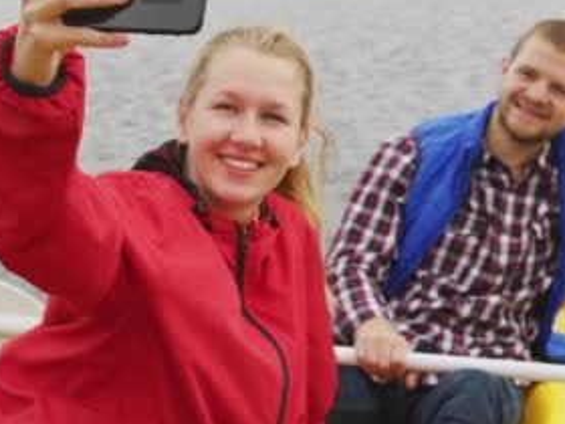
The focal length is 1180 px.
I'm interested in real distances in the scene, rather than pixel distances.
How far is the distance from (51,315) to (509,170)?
69.2 inches

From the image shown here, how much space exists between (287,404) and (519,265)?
4.46 ft

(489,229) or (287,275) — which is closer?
(287,275)

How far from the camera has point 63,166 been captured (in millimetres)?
1722

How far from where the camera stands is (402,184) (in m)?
3.52

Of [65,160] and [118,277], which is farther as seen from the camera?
[118,277]

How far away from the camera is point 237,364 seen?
217 centimetres

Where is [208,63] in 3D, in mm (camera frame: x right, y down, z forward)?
(-143, -287, 2282)

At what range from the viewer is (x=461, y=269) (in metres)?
3.43

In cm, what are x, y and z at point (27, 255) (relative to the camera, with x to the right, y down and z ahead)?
(-39, 7, 179)

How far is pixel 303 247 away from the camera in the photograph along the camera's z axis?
252 centimetres

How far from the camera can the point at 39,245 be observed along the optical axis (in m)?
1.78

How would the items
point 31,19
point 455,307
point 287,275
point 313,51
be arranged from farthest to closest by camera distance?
point 313,51 → point 455,307 → point 287,275 → point 31,19

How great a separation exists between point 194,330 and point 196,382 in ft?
0.31

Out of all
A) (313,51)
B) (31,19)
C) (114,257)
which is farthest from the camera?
(313,51)

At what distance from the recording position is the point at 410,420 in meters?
3.18

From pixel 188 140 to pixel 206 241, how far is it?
9.1 inches

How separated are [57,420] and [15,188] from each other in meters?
0.53

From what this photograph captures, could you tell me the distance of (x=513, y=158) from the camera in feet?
11.4

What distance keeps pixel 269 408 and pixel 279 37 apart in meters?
0.72

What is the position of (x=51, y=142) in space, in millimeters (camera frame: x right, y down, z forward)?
(-333, -100, 1694)

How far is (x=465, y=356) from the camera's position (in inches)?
131

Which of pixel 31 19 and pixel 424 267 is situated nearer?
pixel 31 19
